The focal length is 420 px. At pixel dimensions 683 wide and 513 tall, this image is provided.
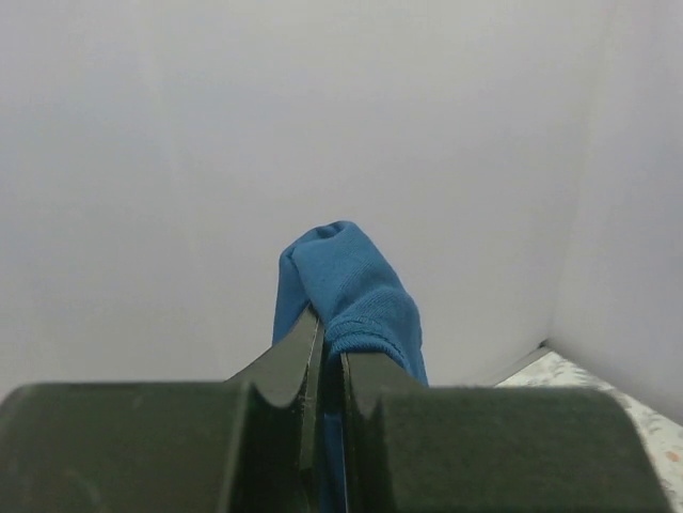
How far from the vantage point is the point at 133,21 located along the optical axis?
1.322 ft

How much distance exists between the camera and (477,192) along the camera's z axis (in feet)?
2.475

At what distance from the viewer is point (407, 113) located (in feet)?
2.002

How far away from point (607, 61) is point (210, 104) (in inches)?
29.76

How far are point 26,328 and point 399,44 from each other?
574mm

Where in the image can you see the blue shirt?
(358, 294)

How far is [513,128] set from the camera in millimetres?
742

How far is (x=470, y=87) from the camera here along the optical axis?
0.654 m

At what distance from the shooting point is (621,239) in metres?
0.856

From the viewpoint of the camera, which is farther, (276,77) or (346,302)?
(276,77)

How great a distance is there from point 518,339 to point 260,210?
776mm

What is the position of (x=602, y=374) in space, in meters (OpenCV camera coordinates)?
(0.634, 0.268, 0.974)

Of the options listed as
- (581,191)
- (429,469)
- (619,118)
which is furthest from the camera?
(581,191)

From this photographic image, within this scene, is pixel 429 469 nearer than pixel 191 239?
Yes

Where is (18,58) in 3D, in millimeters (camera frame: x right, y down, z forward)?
(-281, -180, 369)

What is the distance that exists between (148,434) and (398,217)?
26.08 inches

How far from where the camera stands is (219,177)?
1.651ft

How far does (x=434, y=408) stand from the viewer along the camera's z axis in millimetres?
34
